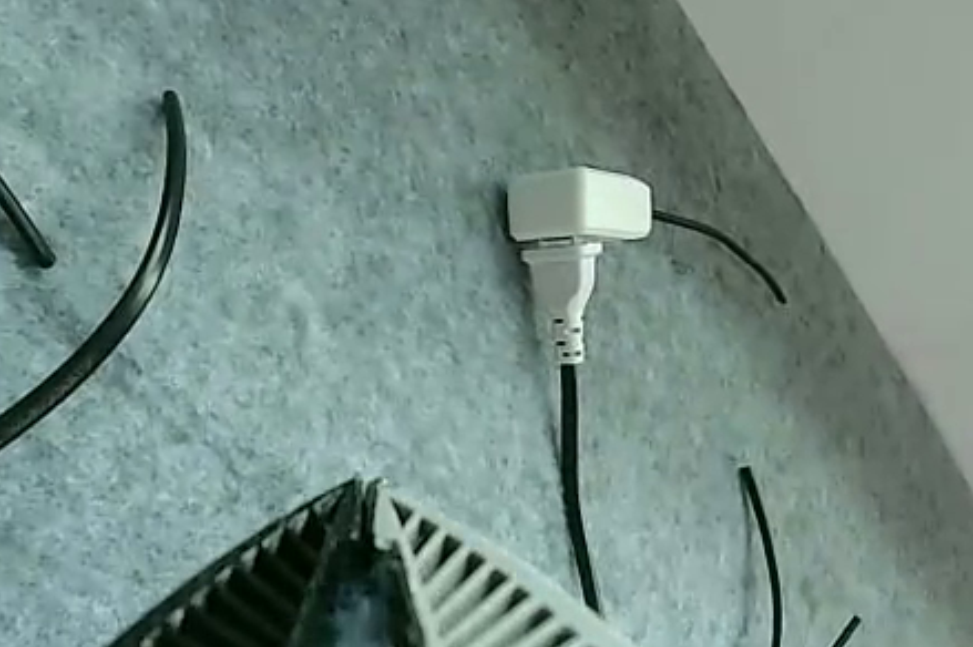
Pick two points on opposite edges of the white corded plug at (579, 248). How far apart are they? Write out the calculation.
Real size ≈ 6.2 cm
Edge pixels: (579, 167), (579, 362)
Apparent size = 362 − 167 = 195 px
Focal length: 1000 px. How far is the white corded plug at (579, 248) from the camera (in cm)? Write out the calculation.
Distance from the camera = focal length × real size ÷ apparent size = 1000 × 6.2 ÷ 195 = 31.8 cm
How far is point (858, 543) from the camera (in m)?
0.496
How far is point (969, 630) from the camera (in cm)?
60.1
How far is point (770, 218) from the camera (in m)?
0.473
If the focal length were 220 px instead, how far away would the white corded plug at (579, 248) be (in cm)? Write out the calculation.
Distance from the camera = focal length × real size ÷ apparent size = 220 × 6.2 ÷ 195 = 7.0 cm
